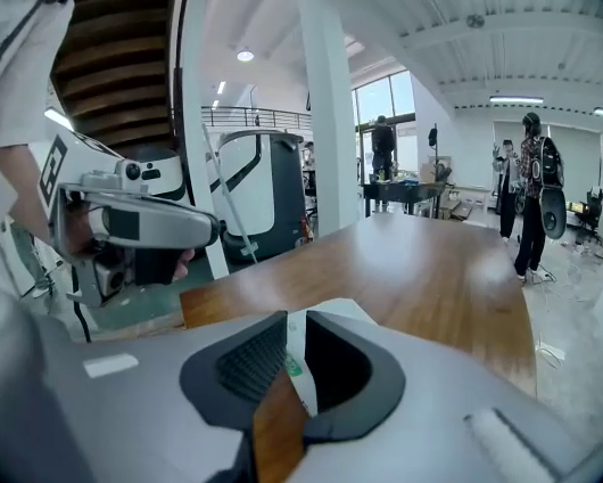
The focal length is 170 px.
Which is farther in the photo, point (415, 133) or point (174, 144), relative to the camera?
point (415, 133)

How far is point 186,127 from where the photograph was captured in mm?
684

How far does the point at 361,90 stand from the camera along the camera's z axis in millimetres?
5370

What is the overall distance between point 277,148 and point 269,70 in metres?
7.18

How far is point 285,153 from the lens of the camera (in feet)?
4.22

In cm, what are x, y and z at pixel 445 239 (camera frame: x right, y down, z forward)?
(50.7, 0.2, 50.8)

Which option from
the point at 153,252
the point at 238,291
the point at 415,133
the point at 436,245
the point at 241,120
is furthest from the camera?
the point at 241,120

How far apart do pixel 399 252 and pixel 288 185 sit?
3.621 feet

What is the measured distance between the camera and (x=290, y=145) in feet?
4.24

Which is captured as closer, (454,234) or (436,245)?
(436,245)

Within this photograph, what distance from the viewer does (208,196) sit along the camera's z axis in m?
0.87

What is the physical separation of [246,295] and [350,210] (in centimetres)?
103.5

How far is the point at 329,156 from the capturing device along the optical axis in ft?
3.50

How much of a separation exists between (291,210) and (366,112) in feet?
22.95

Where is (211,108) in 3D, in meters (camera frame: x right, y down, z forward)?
(-3.379, -4.911, 4.881)

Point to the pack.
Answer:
[296,354]

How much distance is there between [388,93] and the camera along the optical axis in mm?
4639

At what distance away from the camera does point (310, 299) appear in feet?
1.09
